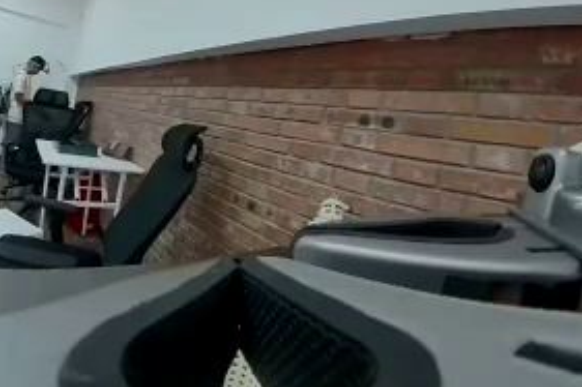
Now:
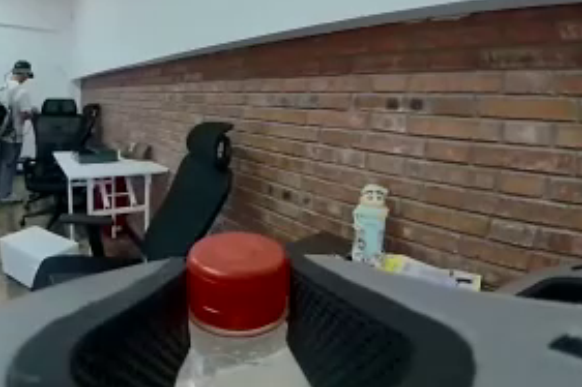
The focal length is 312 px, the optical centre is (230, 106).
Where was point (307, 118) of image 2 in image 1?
[281, 130]
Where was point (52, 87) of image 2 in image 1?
[51, 80]
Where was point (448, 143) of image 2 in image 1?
[416, 164]
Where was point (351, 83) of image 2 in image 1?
[326, 97]
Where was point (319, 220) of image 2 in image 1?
[280, 234]
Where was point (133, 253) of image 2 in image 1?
[99, 252]
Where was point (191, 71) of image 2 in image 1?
[180, 75]
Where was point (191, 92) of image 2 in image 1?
[177, 96]
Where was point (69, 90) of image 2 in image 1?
[66, 84]
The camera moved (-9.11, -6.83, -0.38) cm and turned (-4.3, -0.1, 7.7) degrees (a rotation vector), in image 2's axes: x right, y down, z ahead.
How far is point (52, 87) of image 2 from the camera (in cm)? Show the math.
Match in image 1: (51, 80)
Lens distortion: too large to triangulate
Estimated depth ≈ 422.8 cm
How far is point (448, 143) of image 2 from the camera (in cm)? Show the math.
Match in image 1: (416, 164)
Lens distortion: too large to triangulate
Estimated depth ≈ 71.6 cm
